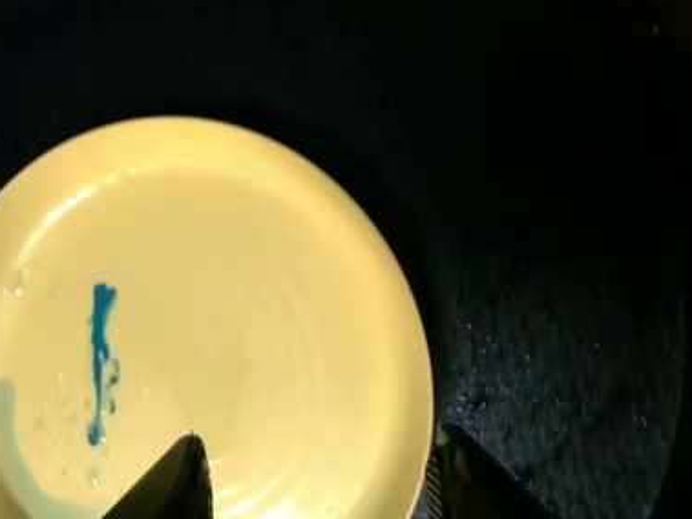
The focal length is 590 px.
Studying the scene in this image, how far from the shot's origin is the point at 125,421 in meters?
0.215

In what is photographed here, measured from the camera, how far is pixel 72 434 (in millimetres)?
219

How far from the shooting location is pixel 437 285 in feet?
0.656

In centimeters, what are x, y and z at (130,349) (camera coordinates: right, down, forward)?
(-8.0, 3.4, 21.6)

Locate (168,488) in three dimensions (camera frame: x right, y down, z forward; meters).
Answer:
(-0.022, 0.029, 0.072)

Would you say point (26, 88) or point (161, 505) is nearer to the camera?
point (161, 505)

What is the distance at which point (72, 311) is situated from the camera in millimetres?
220

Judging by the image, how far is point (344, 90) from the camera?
0.208 m

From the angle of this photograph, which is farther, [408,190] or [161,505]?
[408,190]

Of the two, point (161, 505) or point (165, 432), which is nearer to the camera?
point (161, 505)

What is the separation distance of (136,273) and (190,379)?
0.045 metres

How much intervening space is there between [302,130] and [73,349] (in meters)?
0.120

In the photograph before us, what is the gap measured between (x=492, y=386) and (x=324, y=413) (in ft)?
0.185

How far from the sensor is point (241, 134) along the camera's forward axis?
207 mm

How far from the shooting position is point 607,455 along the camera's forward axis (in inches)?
7.48

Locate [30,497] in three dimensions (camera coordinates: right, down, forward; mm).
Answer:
(-122, 92, 220)

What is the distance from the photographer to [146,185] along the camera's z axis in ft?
0.711

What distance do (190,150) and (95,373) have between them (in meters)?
0.091

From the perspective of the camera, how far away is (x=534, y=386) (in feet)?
0.637

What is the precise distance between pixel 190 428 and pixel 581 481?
13.2 cm

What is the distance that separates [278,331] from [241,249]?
0.105ft
